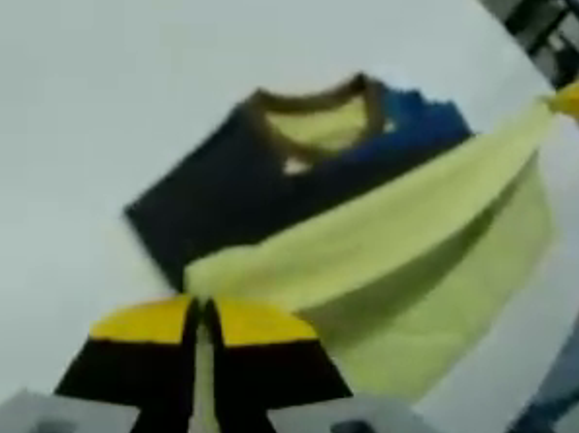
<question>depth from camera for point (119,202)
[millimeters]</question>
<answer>about 228 mm</answer>
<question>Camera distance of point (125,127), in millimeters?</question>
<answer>about 250 mm</answer>
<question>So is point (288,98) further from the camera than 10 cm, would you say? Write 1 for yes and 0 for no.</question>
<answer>1</answer>
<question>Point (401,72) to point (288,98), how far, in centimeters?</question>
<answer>about 16.5 cm</answer>
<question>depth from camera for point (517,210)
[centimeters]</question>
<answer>about 33.3 cm</answer>
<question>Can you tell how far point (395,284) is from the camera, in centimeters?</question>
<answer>about 23.1 cm</answer>
